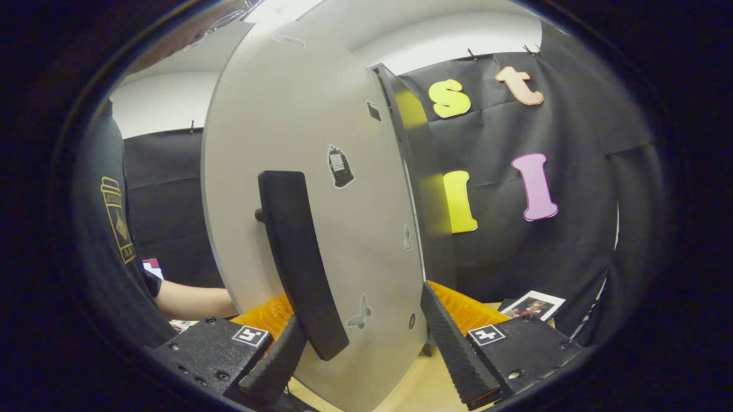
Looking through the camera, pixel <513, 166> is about 66.8cm away.
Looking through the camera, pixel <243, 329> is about 5.9cm away.
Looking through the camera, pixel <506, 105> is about 66.0cm away.
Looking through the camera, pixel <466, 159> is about 78.7cm away.
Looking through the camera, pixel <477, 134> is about 75.9cm away.
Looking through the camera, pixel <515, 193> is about 66.0cm away.
